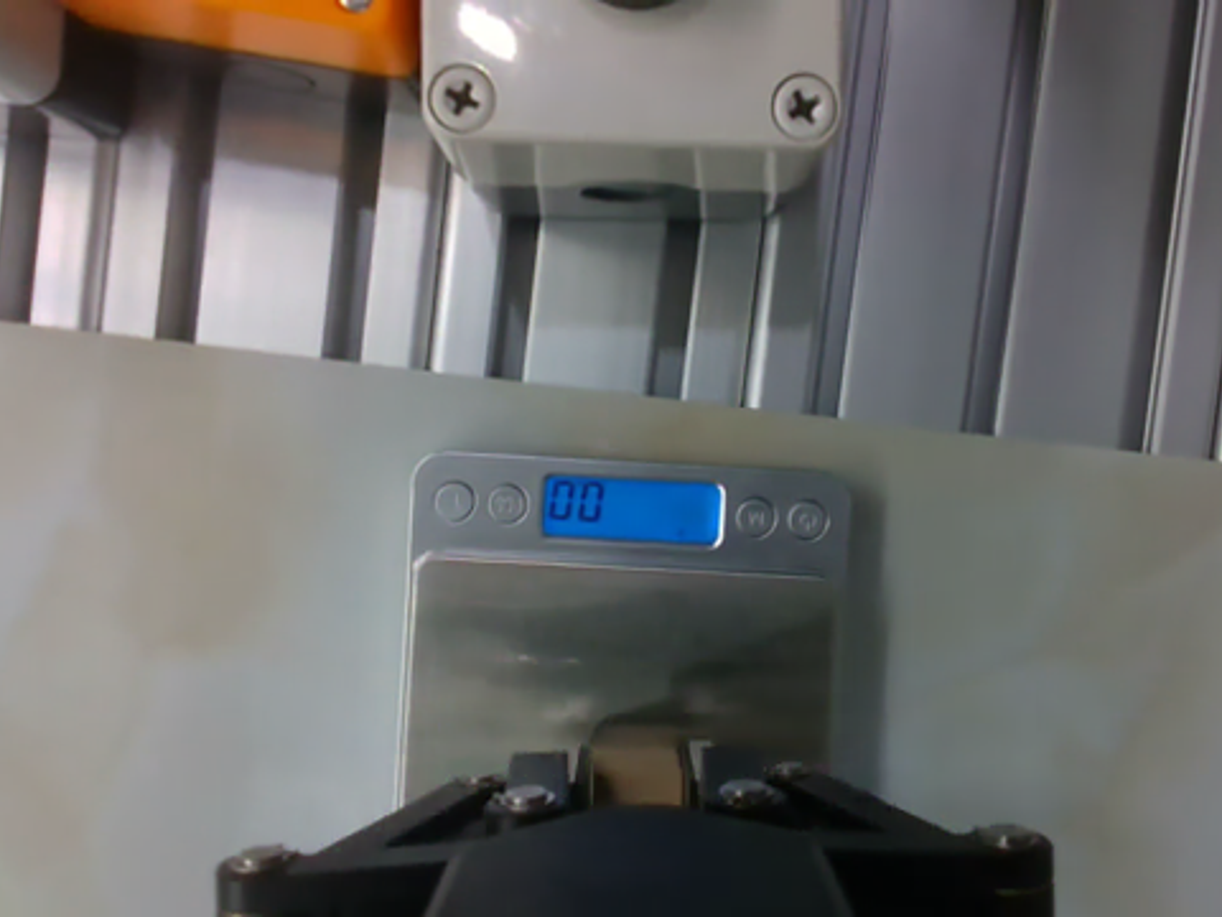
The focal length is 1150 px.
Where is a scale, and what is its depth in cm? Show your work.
Location: (630, 584)
Edges: (407, 625), (834, 643)
Span in pixels = sqrt((834 - 407)^2 + (643 - 625)^2) = 427 px
Physical span: about 10.0 cm
Distance = focal length * physical span / span in pixels = 1150 * 10.0 / 427 = 26.9 cm
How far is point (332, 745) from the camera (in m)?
0.28
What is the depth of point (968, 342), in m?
0.28
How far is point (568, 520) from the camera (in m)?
0.27
